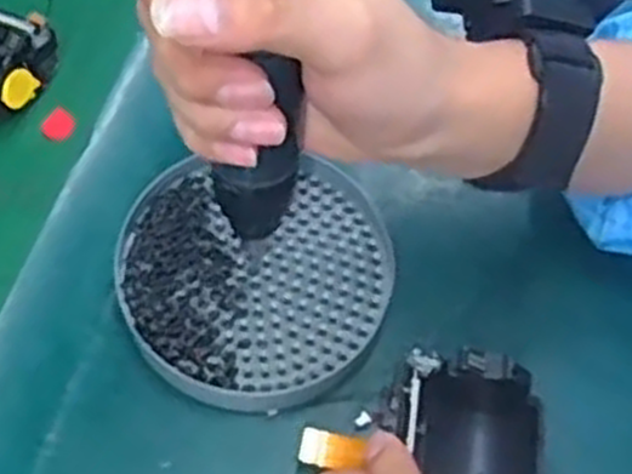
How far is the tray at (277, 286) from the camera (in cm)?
41.2
